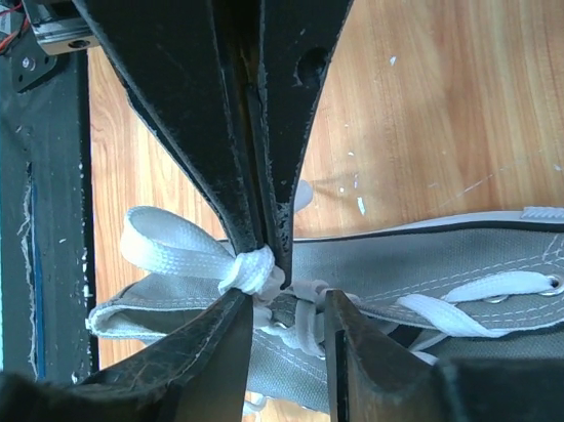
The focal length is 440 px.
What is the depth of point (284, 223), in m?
0.126
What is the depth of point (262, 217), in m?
0.122
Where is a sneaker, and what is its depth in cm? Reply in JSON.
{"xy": [536, 282], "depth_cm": 13.5}
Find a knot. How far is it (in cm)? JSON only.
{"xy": [168, 246], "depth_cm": 12.4}
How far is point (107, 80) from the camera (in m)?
0.326
